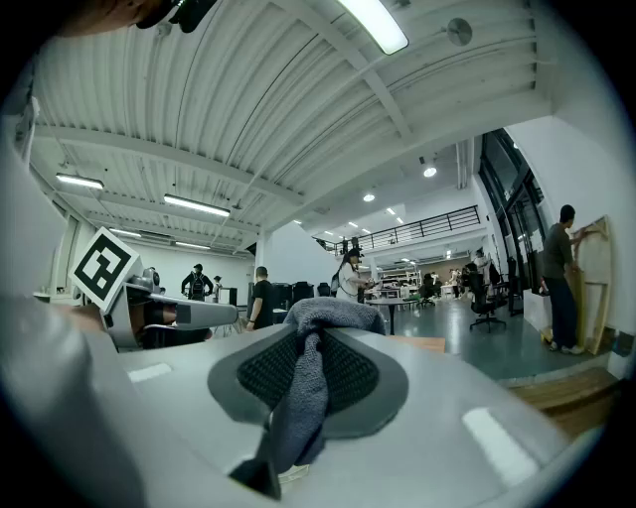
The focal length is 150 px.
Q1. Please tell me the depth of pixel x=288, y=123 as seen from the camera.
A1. 131.1 centimetres.

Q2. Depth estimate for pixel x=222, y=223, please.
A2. 330.8 centimetres.

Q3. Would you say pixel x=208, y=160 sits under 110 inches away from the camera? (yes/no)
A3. Yes.

